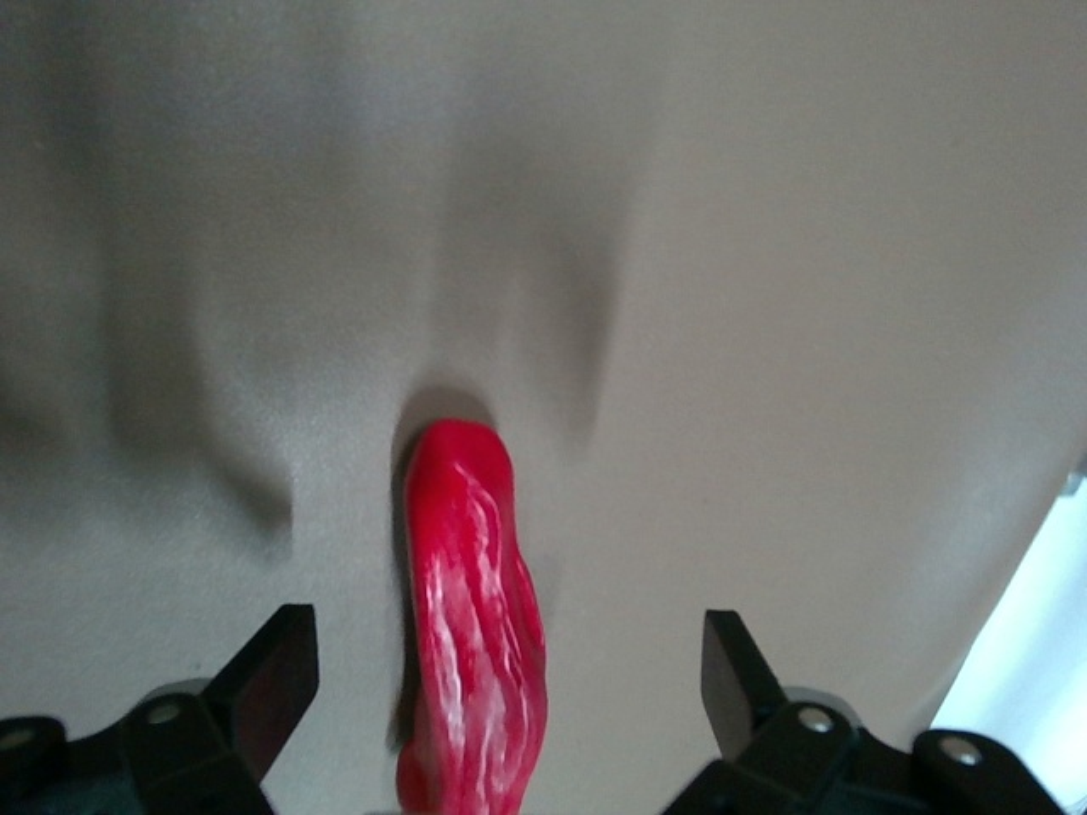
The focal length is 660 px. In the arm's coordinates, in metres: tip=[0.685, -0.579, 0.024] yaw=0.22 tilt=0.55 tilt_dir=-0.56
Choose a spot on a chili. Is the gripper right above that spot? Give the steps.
Chili: pixel (476, 630)
Where the gripper would land: (507, 663)
Error right in the image ≈ -0.006 m
Error up in the image ≈ 0.013 m
Image right, in the arm's axes = (cos(yaw), sin(yaw)) = (cos(0.22), sin(0.22)) = (0.976, 0.218)
Image up, in the arm's axes = (-sin(yaw), cos(yaw)) = (-0.218, 0.976)
Move = error right × image right + error up × image up = -0.006 × (0.976, 0.218) + 0.013 × (-0.218, 0.976) = (-0.009, 0.011) m
New position = tip + move = (0.685, -0.579) + (-0.009, 0.011) = (0.676, -0.568) m
Distance to move = √((-0.009)² + 0.011²) = 0.014 m
Lined up (within 0.02 m)? 0.014 < 0.02, so yes
